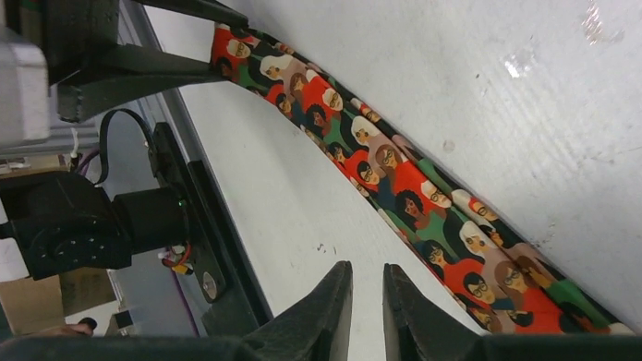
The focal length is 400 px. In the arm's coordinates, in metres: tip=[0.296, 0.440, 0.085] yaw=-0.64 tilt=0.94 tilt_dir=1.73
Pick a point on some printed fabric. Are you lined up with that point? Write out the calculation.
Printed fabric: at (501, 281)
Spot straight below the gripper: (458, 234)
Offset right in the image ≈ 0.024 m
Offset up in the image ≈ -0.017 m
Image right, in the arm's axes = (cos(yaw), sin(yaw)) = (cos(-0.64), sin(-0.64)) = (0.802, -0.597)
Image up, in the arm's axes = (-sin(yaw), cos(yaw)) = (0.597, 0.802)
Move = offset right * image right + offset up * image up = 0.024 * (0.802, -0.597) + (-0.017) * (0.597, 0.802) = (0.009, -0.028) m
New position = tip + move = (0.296, 0.440) + (0.009, -0.028) = (0.305, 0.412) m
Length of the move = sqrt(0.009^2 + (-0.028)^2) = 0.029 m
Lined up (within 0.02 m)? 0.029 >= 0.02, so no
